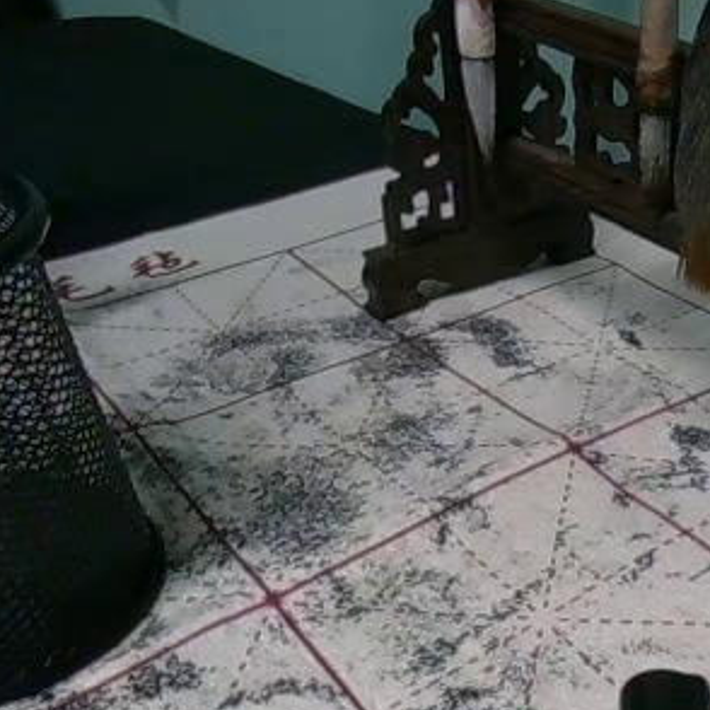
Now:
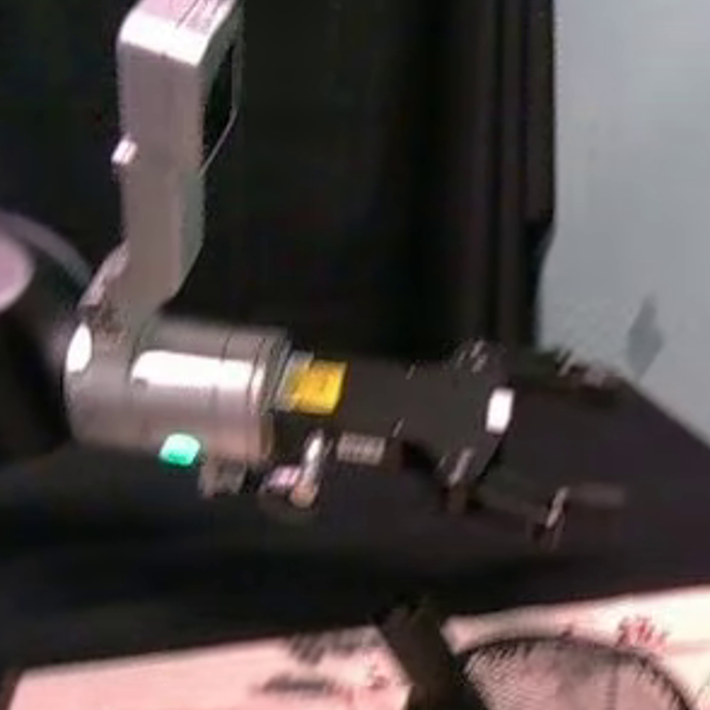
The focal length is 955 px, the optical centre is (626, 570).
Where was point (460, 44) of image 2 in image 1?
out of view
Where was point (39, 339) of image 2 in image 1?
out of view
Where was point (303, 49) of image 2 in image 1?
out of view
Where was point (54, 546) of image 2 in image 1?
out of view
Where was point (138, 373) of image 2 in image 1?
out of view
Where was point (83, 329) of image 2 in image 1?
out of view
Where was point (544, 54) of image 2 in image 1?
out of view
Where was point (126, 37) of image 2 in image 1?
out of view
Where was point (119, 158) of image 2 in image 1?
out of view
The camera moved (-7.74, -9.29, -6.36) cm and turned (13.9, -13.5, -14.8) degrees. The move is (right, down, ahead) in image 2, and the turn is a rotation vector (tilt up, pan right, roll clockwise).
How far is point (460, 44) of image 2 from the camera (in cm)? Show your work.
Match in image 1: out of view, so can't triangulate
Depth ≈ 95.4 cm
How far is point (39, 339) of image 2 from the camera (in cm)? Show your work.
Match in image 1: out of view, so can't triangulate
Depth ≈ 37.4 cm
